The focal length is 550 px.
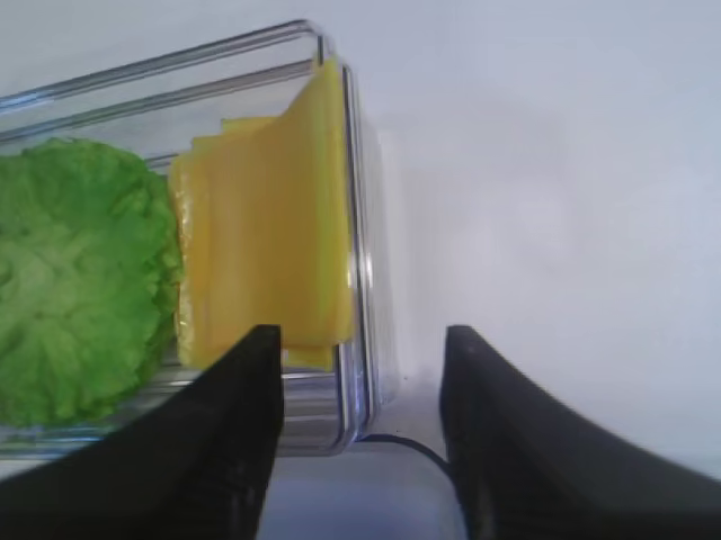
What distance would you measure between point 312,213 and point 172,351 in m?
0.10

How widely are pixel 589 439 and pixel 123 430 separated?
2.47 inches

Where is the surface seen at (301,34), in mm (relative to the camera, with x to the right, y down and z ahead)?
(-21, -73, 184)

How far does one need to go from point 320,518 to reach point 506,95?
0.623ft

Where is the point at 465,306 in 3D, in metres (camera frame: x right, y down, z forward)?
(0.041, 0.022, 0.221)

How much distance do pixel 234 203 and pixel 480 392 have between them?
0.15 meters

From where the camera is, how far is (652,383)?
0.648 feet

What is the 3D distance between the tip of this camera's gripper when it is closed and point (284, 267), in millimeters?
73

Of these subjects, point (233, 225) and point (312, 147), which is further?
point (233, 225)

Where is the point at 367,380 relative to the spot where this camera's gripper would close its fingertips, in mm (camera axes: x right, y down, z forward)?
(2, 17, 57)

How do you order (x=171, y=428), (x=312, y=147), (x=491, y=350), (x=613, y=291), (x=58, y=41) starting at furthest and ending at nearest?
(x=58, y=41), (x=613, y=291), (x=312, y=147), (x=491, y=350), (x=171, y=428)

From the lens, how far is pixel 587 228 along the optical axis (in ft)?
0.69

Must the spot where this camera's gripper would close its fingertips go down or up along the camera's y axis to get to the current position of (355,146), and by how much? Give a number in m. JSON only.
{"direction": "up", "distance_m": 0.062}

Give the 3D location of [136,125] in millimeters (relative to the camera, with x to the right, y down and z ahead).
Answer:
(-98, -56, 240)

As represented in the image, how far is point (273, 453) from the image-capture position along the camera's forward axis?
0.369 feet

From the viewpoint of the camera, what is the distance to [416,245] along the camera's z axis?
230 millimetres

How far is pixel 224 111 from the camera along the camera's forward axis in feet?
0.76

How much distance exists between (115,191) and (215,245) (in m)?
0.05

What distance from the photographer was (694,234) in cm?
20.0

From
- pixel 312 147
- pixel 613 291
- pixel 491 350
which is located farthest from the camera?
pixel 613 291

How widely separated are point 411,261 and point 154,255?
0.10m

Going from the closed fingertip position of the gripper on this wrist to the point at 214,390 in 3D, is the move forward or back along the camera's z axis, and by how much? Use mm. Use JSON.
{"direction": "back", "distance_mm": 35}

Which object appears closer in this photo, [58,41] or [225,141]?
[225,141]

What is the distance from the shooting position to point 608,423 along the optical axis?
20.0 cm

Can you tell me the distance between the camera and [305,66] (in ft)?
0.67

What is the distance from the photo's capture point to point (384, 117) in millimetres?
242

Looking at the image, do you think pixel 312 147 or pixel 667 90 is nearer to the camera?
pixel 312 147
